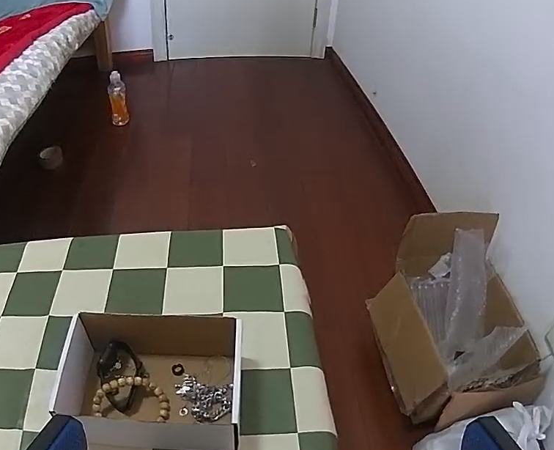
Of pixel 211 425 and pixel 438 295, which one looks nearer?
pixel 211 425

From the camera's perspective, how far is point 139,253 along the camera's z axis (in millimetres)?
622

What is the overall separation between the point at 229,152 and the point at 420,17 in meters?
0.844

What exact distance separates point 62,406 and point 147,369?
11.8cm

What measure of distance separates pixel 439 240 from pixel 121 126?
54.11 inches

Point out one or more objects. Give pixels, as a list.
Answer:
- dark bracelet [119,360]
- wooden bead bracelet [138,395]

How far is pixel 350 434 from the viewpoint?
882mm

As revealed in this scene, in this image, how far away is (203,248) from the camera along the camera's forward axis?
2.086 feet

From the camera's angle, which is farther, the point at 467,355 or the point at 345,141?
the point at 345,141

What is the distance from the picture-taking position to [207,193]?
147.4 centimetres

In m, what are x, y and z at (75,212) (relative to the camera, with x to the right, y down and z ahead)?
(-0.653, -0.057, 1.369)

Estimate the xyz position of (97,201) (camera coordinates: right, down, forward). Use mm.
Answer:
(-591, -88, 1412)

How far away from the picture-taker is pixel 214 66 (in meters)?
2.321

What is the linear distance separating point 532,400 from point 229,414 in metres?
0.719

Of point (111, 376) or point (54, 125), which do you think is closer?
point (111, 376)

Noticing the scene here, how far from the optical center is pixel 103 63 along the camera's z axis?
7.334 feet

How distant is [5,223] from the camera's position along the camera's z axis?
131.7 cm

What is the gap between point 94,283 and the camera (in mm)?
574
